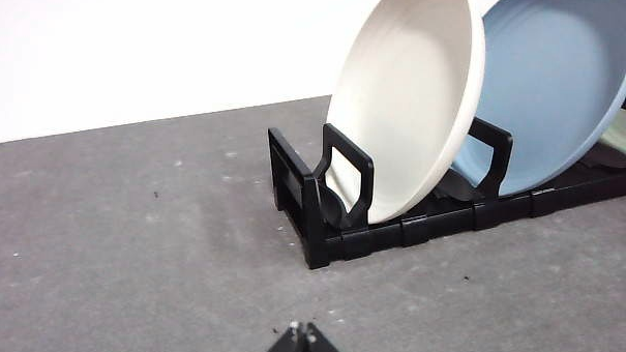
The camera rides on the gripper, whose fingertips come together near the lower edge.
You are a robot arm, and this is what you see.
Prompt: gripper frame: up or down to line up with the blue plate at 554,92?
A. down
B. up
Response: B.

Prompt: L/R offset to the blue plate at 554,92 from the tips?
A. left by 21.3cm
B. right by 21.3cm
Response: B.

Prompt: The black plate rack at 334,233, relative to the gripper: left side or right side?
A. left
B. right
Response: B.

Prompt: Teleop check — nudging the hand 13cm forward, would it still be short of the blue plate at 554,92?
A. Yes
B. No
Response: A.

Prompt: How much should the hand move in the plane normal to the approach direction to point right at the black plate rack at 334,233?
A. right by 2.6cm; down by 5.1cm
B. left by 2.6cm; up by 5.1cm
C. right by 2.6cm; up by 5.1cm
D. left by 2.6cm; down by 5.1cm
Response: A.

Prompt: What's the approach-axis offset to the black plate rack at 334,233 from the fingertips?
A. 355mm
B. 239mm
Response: B.

